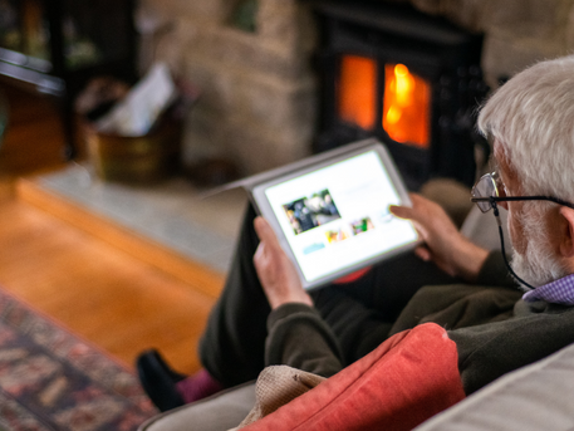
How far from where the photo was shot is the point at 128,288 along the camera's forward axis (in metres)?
2.36

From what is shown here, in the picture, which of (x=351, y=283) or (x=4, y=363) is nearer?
(x=351, y=283)

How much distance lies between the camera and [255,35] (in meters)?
2.73

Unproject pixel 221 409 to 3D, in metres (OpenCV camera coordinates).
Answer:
(-0.10, 0.29, 1.23)

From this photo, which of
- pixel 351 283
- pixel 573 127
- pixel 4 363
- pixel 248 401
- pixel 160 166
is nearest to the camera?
pixel 573 127

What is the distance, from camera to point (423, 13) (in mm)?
2286

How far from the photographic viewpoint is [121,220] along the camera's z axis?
8.50 ft

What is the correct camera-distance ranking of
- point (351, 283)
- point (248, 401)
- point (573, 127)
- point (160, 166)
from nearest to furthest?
1. point (573, 127)
2. point (248, 401)
3. point (351, 283)
4. point (160, 166)

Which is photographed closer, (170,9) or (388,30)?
(388,30)

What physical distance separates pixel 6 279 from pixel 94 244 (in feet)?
1.05

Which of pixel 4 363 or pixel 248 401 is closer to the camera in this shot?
pixel 248 401

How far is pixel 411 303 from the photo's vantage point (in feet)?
4.33

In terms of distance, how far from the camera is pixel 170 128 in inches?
108

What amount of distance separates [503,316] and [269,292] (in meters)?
0.40

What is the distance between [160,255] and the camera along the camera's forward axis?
2.45 m

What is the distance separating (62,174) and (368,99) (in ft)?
3.76

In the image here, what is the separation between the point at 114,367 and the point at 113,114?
1.12 metres

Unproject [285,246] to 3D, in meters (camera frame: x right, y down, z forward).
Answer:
(0.00, 0.05, 1.42)

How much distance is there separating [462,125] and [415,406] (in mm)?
1491

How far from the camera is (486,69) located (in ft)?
7.16

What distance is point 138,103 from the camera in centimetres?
278

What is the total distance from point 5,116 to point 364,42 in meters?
1.41

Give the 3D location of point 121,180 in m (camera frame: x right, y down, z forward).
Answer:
(-0.57, -0.12, 2.82)
